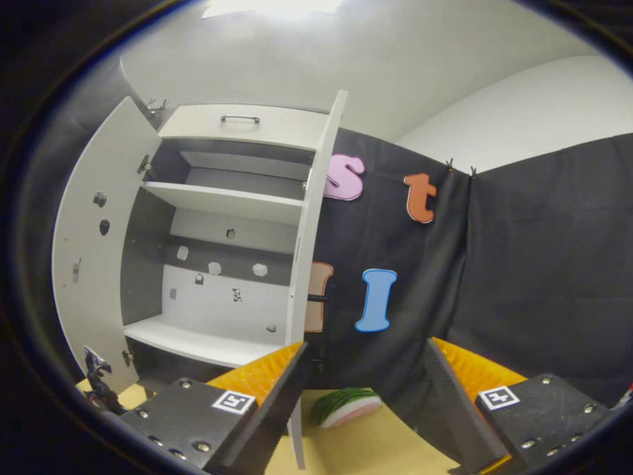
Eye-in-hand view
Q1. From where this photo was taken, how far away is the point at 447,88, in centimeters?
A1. 124.5 centimeters.

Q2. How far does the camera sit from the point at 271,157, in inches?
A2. 23.3 inches.

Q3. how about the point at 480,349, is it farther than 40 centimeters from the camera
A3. Yes.

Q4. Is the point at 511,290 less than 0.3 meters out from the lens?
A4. No.

